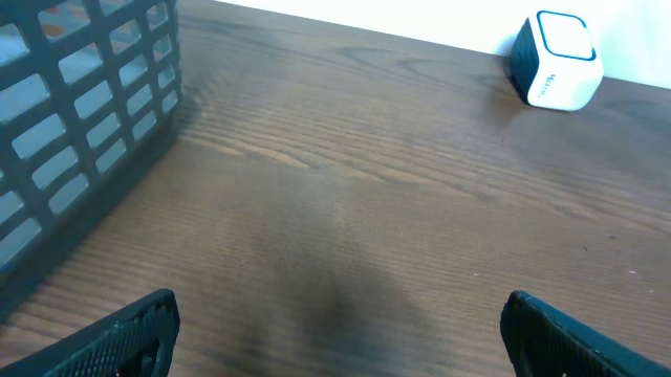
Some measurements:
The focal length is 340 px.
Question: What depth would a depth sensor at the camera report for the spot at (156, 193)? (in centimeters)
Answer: 27.3 centimetres

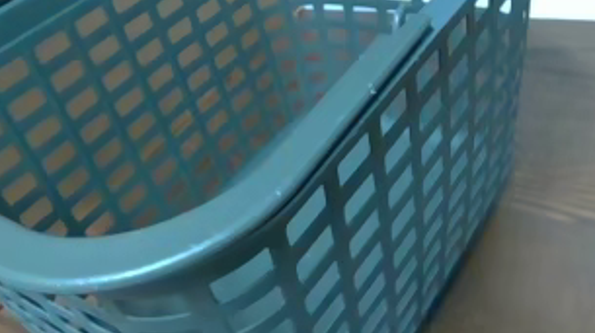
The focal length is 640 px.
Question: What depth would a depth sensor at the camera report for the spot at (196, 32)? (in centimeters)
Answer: 53.7 centimetres

